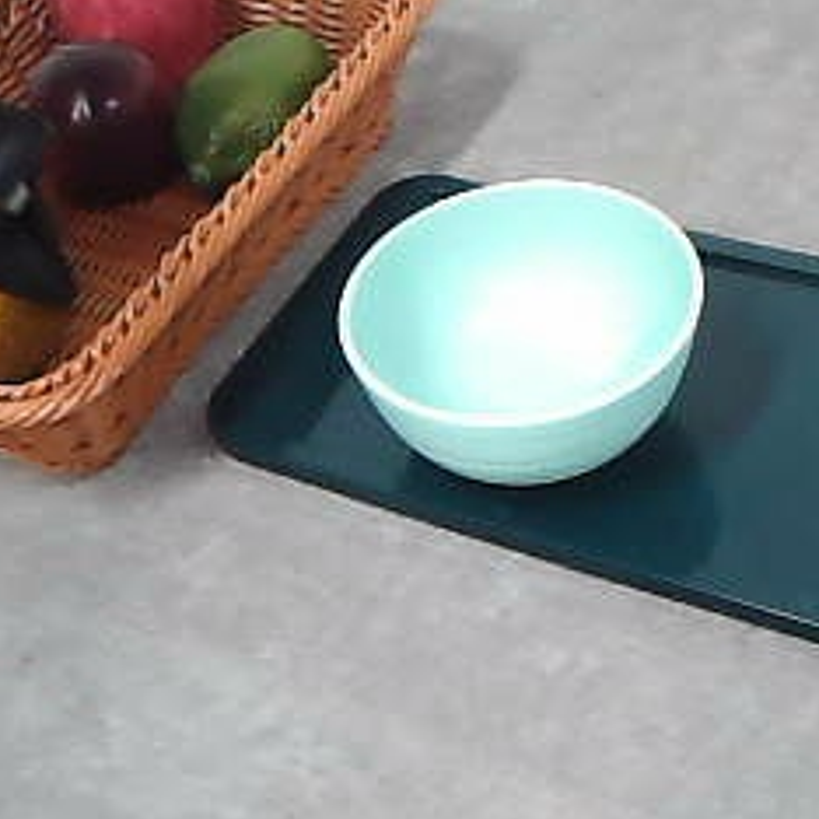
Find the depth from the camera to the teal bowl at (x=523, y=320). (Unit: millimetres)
about 565 millimetres
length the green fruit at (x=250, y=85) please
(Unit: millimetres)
about 72 millimetres
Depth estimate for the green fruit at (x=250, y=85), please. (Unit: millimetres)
about 618 millimetres
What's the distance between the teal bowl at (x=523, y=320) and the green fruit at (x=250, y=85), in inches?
about 6.1 inches
